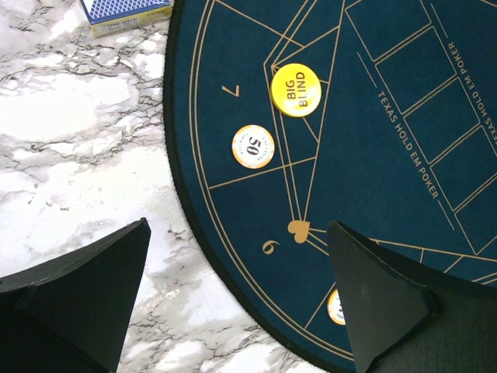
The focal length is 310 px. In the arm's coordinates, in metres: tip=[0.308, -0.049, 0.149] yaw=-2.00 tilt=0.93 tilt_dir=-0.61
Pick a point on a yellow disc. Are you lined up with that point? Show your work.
Yellow disc: at (296, 85)
Going straight down, the gripper lands at: (210, 215)
Error right in the picture ≈ 0.080 m
Error up in the picture ≈ 0.123 m
Picture right, in the arm's axes = (cos(yaw), sin(yaw)) = (cos(-2.00), sin(-2.00)) = (-0.416, -0.909)
Picture up, in the arm's axes = (-sin(yaw), cos(yaw)) = (0.909, -0.416)
Move = error right * picture right + error up * picture up = 0.080 * (-0.416, -0.909) + 0.123 * (0.909, -0.416) = (0.079, -0.124) m
Goal = tip + move = (0.308, -0.049) + (0.079, -0.124) = (0.387, -0.173) m
Length of the move = sqrt(0.079^2 + (-0.124)^2) = 0.147 m
Lined up (within 0.02 m)? 0.147 >= 0.02, so no
